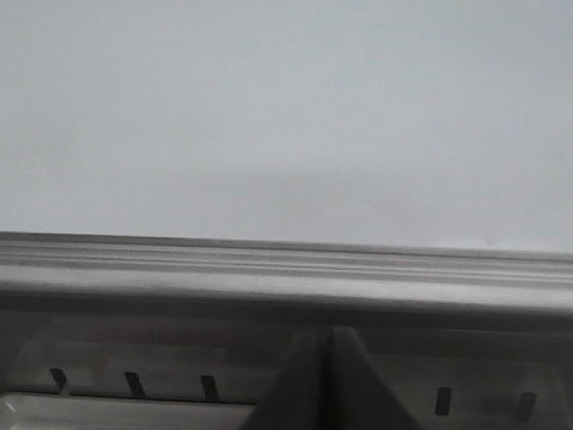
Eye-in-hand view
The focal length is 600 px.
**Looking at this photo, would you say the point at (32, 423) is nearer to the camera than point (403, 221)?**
No.

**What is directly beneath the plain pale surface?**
A ridged metal strip

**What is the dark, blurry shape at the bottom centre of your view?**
It looks like the fingers of my own gripper.

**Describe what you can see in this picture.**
A plain pale surface fills the top half, with a ridged silvery metal strip below it and a dim area with dark slots and a blurry dark gripper at the bottom.

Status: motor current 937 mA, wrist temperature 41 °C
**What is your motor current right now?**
My motor current is 937 mA.

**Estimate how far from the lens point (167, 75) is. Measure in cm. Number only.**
20.5

